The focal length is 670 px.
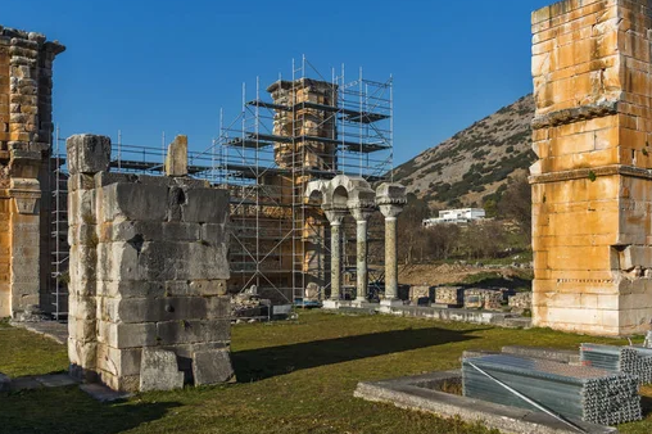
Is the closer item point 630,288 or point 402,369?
point 402,369

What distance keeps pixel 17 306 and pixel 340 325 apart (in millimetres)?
8601

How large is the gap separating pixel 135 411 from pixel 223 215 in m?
2.95

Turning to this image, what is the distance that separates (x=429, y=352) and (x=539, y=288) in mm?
4321

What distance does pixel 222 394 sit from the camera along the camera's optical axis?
8234mm

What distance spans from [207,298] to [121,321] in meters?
1.19

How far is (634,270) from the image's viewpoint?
44.0ft

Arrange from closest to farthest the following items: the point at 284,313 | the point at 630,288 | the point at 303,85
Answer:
the point at 630,288 < the point at 284,313 < the point at 303,85

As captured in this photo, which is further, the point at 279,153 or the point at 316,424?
the point at 279,153

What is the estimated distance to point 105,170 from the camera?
31.5ft

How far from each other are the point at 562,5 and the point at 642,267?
231 inches

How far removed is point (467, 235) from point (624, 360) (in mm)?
42643

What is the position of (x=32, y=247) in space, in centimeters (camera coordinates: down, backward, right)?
(81, -1809, -790)

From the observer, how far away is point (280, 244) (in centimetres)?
2621

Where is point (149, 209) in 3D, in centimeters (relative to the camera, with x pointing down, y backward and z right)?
(-9, -868, -228)

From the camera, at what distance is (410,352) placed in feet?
38.8

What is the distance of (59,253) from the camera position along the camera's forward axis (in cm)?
2100

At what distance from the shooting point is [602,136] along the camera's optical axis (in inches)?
538

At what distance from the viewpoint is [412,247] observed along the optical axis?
1896 inches

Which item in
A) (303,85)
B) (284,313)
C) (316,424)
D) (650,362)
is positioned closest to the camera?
(316,424)

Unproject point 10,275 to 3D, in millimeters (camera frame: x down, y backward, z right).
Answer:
(1556, -17895, -8394)

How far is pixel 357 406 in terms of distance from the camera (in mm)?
7356
